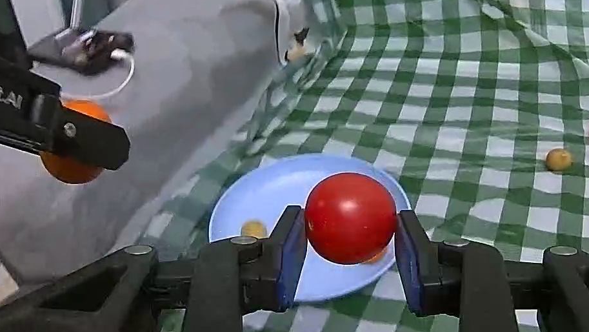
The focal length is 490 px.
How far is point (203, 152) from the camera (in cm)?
59.3
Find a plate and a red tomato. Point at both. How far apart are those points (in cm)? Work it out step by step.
Plate: pixel (266, 191), depth ≈ 51.0 cm
Red tomato: pixel (351, 217), depth ≈ 12.5 cm
Offset in the image plane ≈ 11.1 cm
Depth offset = 51.0 - 12.5 = 38.5 cm
Straight-line distance = √(offset in the image plane² + depth offset²) = √(11.1² + 38.5²) = 40.1 cm
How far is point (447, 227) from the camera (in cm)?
46.3
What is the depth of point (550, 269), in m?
0.086
